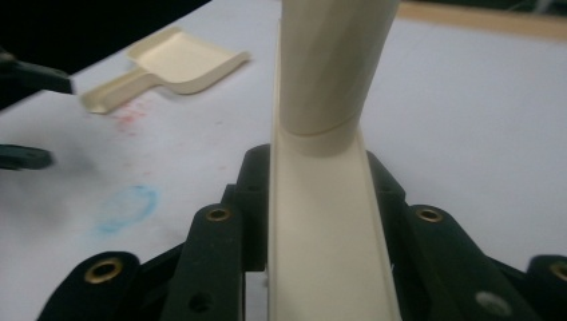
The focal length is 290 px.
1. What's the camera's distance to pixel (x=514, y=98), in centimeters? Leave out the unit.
25.6
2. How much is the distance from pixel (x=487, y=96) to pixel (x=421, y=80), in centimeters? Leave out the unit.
5.9
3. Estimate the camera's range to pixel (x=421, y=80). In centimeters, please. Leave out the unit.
29.2
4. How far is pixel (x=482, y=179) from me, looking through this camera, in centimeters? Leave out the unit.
20.7
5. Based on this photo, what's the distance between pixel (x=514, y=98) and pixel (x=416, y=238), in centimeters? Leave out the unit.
27.0
